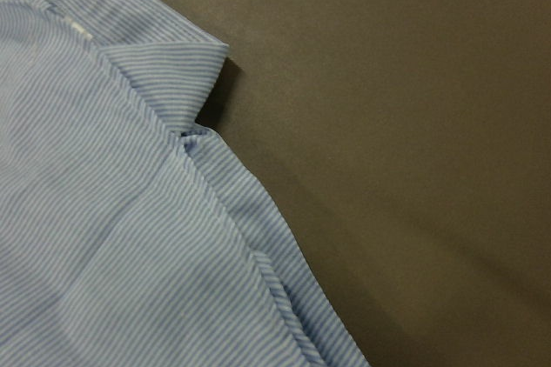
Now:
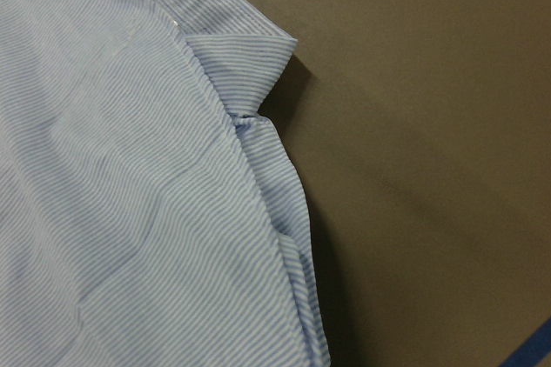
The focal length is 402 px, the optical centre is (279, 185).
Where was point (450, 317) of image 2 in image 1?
out of view
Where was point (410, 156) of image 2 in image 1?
[420, 247]
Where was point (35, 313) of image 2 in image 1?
out of view
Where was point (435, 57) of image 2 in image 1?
[447, 124]
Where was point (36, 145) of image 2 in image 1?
out of view
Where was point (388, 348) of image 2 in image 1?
out of view
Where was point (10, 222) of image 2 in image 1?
out of view
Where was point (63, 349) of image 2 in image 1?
out of view
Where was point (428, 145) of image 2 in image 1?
[443, 233]
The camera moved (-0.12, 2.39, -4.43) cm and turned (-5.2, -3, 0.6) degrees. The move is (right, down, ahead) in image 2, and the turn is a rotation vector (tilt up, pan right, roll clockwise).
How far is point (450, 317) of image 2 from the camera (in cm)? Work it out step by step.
Same point in image 1: out of view, so can't triangulate
Depth by eye ≈ 18.9 cm
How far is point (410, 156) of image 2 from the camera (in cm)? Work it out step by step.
Same point in image 1: (420, 247)
Lens distortion: small
Without the rotation = (420, 247) rotated by (5.2, 3, -0.6) degrees = (443, 209)
Shift in y = 209 − 156 = 53 px
Pixels from centre = 209 − 185 = 24 px
Depth = (focal length × move down − pixels from centre × move ahead) ÷ shift = (402 × 2.39 − 24 × (-4.43)) ÷ 53 = (960.78 − (-106.32)) ÷ 53 = 1067.1 ÷ 53 = 20.1 cm
